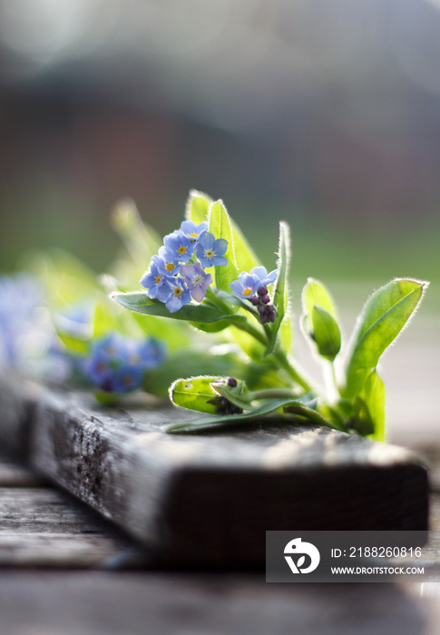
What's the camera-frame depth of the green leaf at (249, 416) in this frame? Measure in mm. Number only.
285
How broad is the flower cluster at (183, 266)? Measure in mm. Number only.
22
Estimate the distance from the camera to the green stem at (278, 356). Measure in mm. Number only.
309
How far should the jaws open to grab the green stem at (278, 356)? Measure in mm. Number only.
3
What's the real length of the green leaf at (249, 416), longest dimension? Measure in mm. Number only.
42
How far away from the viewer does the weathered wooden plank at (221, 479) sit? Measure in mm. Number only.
243
